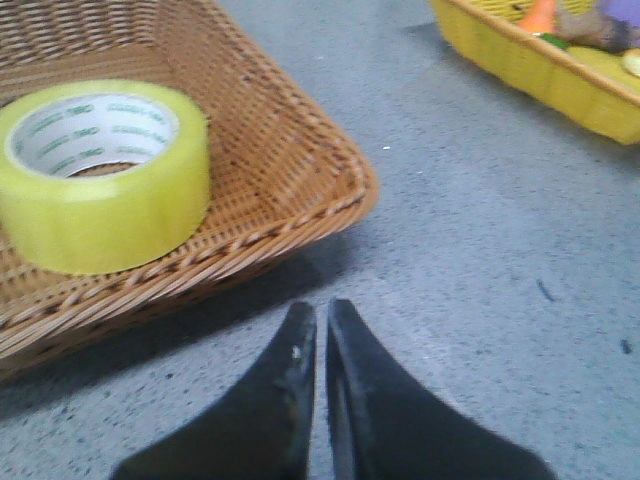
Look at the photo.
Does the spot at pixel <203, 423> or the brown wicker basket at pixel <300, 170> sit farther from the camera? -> the brown wicker basket at pixel <300, 170>
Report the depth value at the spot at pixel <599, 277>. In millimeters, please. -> about 306 millimeters
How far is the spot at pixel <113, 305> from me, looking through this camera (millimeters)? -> about 183 millimeters
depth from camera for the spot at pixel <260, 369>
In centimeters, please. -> about 8.0 centimeters
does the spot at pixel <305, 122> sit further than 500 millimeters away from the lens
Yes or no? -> no
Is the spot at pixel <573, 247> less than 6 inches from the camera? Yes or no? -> no
